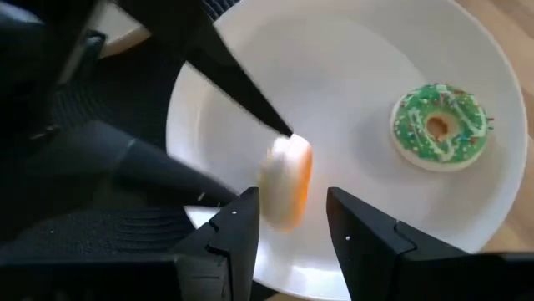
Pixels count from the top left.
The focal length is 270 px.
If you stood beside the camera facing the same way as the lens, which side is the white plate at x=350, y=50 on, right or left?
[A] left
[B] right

B

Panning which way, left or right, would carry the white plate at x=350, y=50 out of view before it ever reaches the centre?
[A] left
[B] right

A

